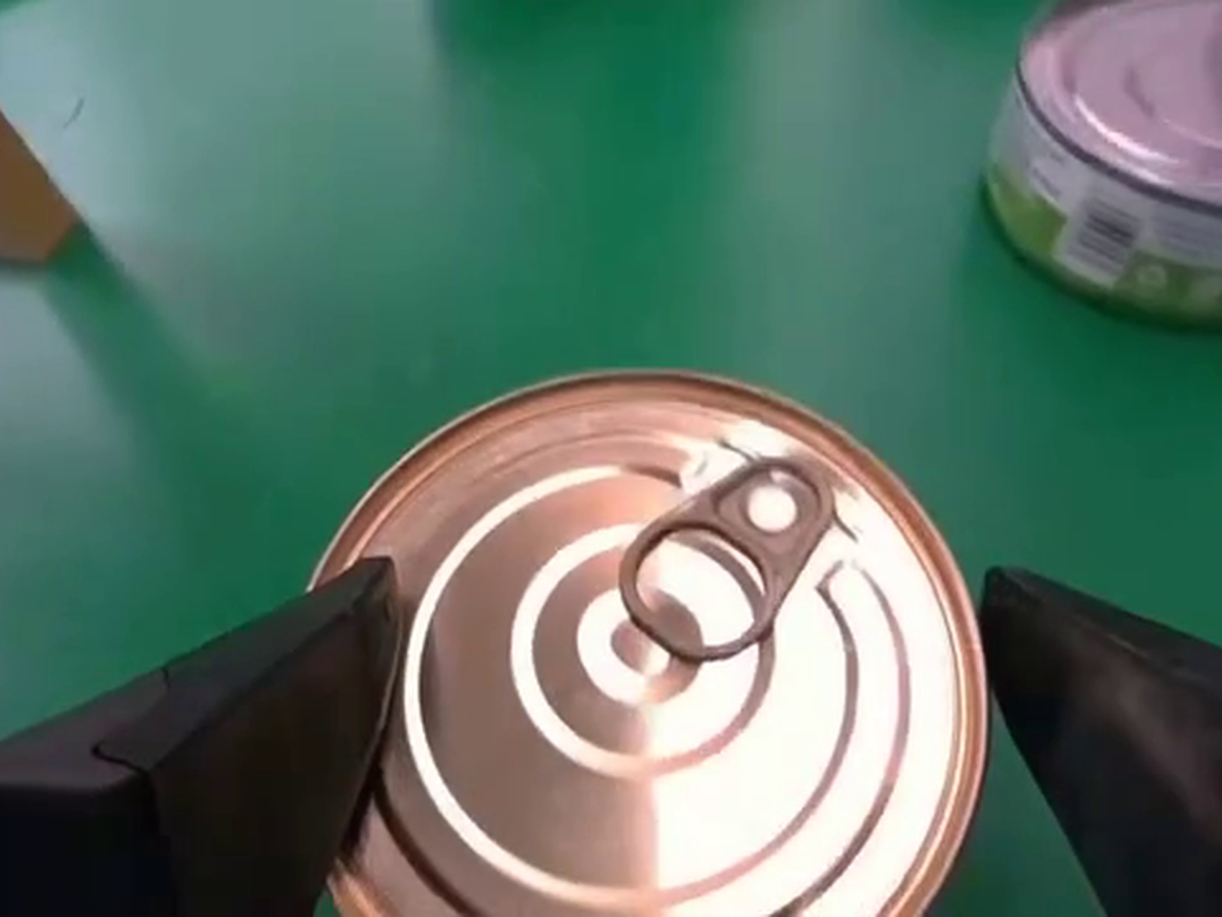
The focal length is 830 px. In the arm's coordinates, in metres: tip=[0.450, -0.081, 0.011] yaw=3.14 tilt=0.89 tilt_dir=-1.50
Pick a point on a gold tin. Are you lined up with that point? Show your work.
Gold tin: pixel (658, 640)
Going straight down, the gripper lands at: (701, 610)
Error right in the image ≈ -0.006 m
Error up in the image ≈ -0.007 m
Image right, in the arm's axes = (cos(yaw), sin(yaw)) = (cos(3.14), sin(3.14)) = (-1.000, 0.002)
Image up, in the arm's axes = (-sin(yaw), cos(yaw)) = (-0.002, -1.000)
Move = error right × image right + error up × image up = -0.006 × (-1.000, 0.002) + (-0.007) × (-0.002, -1.000) = (0.006, 0.007) m
Goal = tip + move = (0.450, -0.081) + (0.006, 0.007) = (0.456, -0.074) m
Length of the move = √(0.006² + 0.007²) = 0.009 m
Lined up (within 0.02 m)? 0.009 < 0.02, so yes
